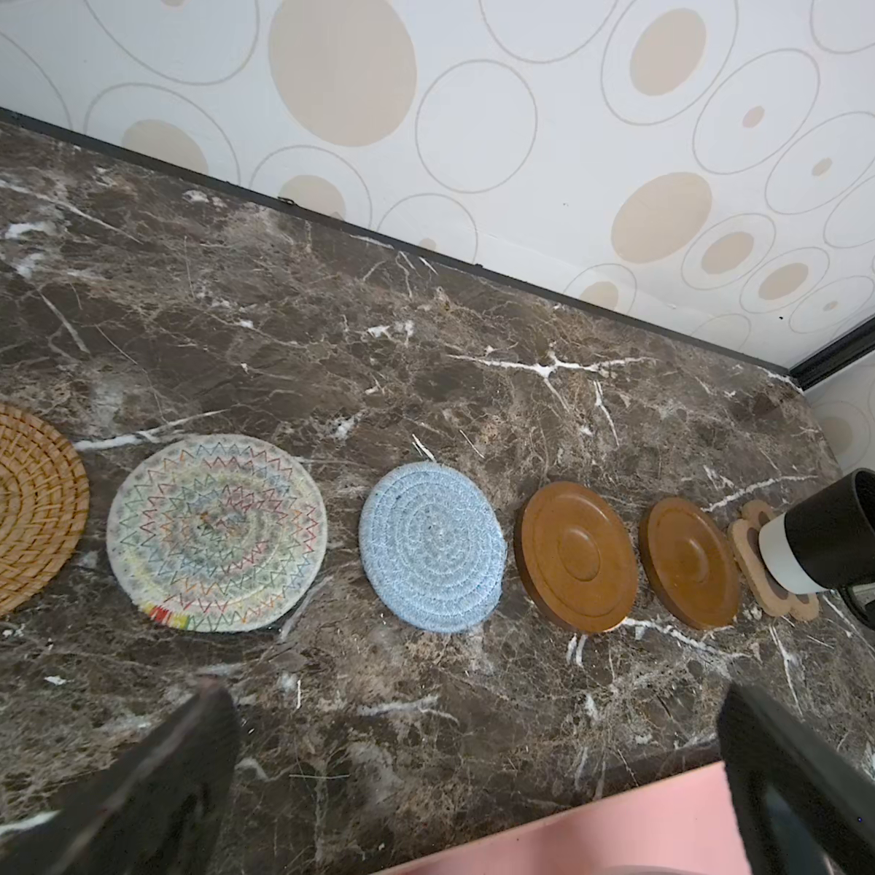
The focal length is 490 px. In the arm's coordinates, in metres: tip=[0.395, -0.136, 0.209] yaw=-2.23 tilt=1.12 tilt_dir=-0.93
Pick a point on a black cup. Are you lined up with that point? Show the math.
Black cup: at (842, 531)
Going straight down, the gripper lands at: (282, 766)
Gap right in the picture: about 0.402 m
Gap up in the picture: about 0.156 m
Picture right, in the arm's axes = (cos(yaw), sin(yaw)) = (cos(-2.23), sin(-2.23)) = (-0.612, -0.790)
Picture up, in the arm's axes = (-sin(yaw), cos(yaw)) = (0.790, -0.612)
Move = gap right * picture right + gap up * picture up = 0.402 * (-0.612, -0.790) + 0.156 * (0.790, -0.612) = (-0.123, -0.413) m
New position = tip + move = (0.395, -0.136) + (-0.123, -0.413) = (0.272, -0.549) m
Distance to move = sqrt((-0.123)^2 + (-0.413)^2) = 0.431 m
Lined up (within 0.02 m)? 0.431 >= 0.02, so no
